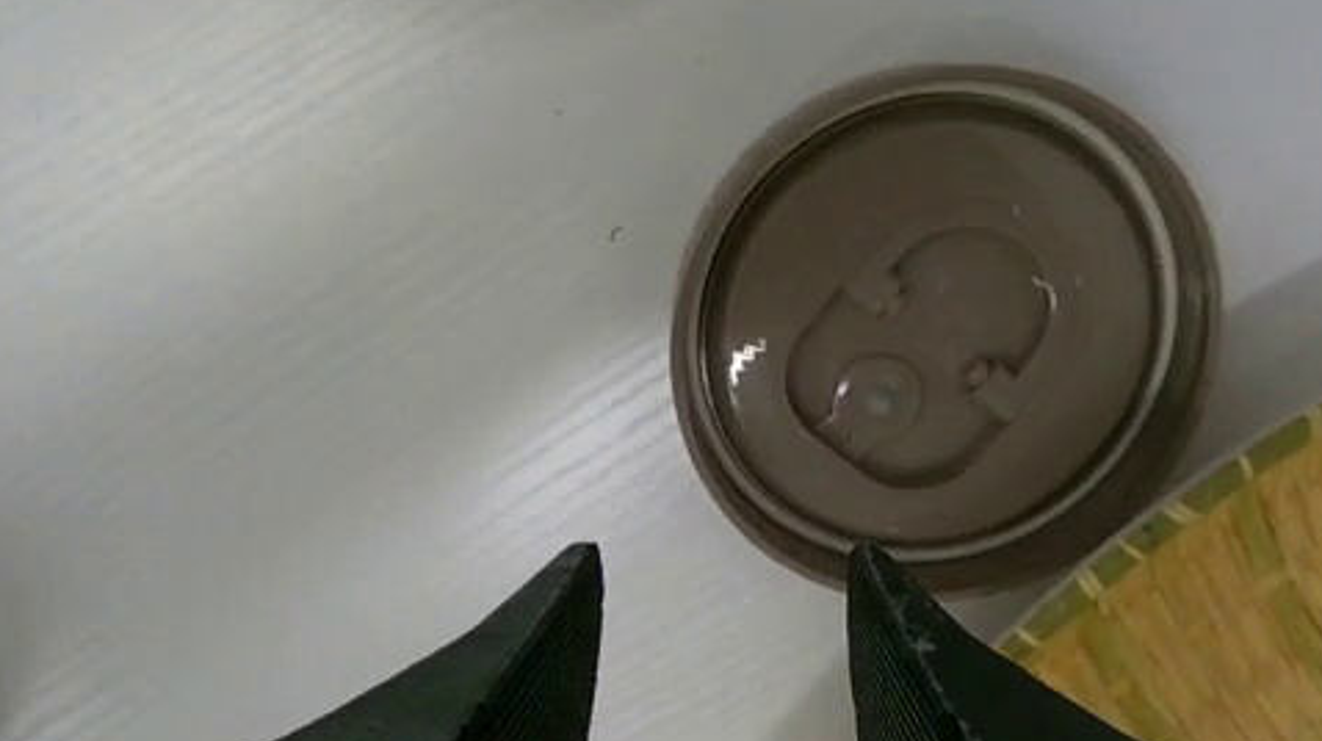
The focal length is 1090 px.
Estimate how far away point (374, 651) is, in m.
0.256
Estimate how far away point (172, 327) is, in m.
0.225
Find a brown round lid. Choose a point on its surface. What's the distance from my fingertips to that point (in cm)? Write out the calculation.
Where the fingertips would meet: pixel (716, 560), depth: about 14.9 cm
Brown round lid: pixel (950, 305), depth: about 23.6 cm
Ahead = object depth - fingertip depth = 23.6 - 14.9 = 8.7 cm
Right of the fingertips: about 4.9 cm
Down from the fingertips: about -4.4 cm
Straight-line distance = sqrt(ahead^2 + right^2 + down^2) = sqrt(8.7^2 + 4.9^2 + (-4.4)^2) = 10.9 cm
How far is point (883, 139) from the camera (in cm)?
21.9
